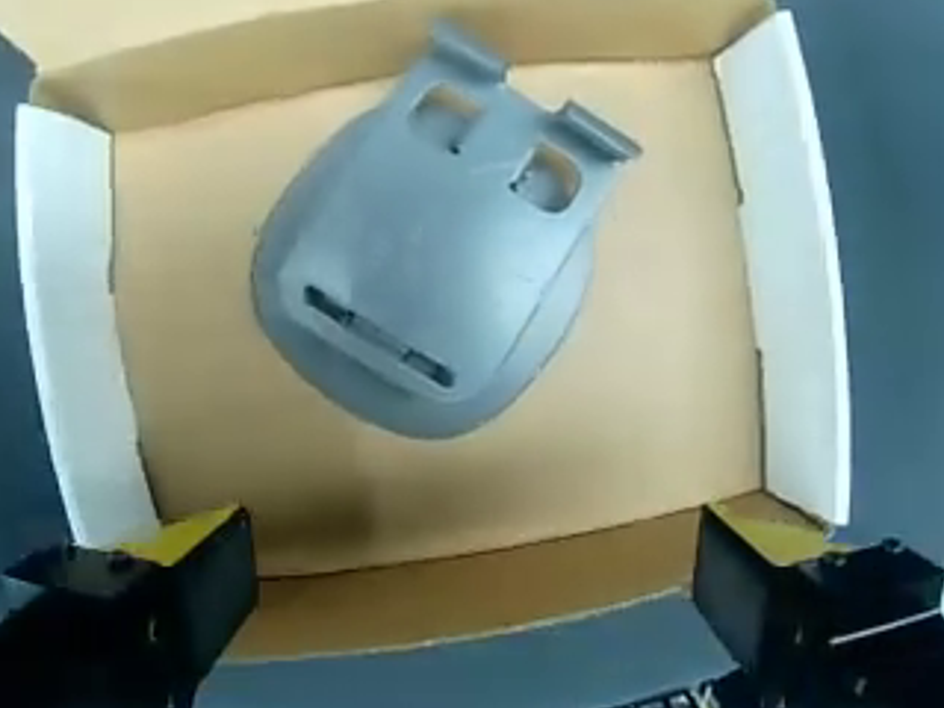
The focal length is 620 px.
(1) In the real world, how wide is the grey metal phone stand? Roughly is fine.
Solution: roughly 9 cm
